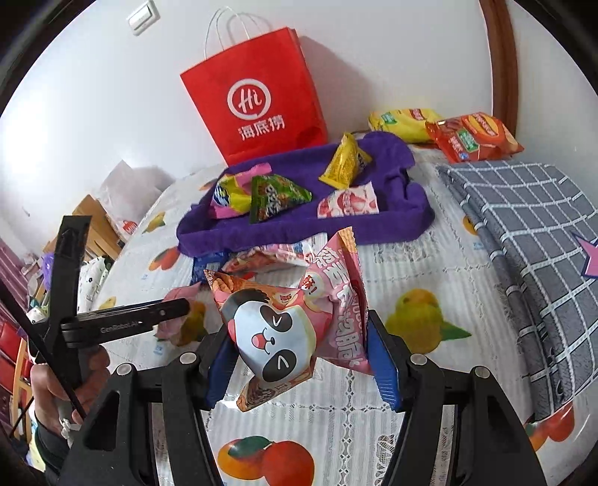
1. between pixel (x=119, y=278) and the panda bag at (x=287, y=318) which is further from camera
pixel (x=119, y=278)
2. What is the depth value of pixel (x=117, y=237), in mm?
around 761mm
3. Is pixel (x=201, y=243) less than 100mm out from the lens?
no
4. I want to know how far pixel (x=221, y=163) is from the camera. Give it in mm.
around 577mm
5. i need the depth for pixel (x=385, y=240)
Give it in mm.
around 232mm
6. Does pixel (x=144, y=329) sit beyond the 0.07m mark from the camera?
yes
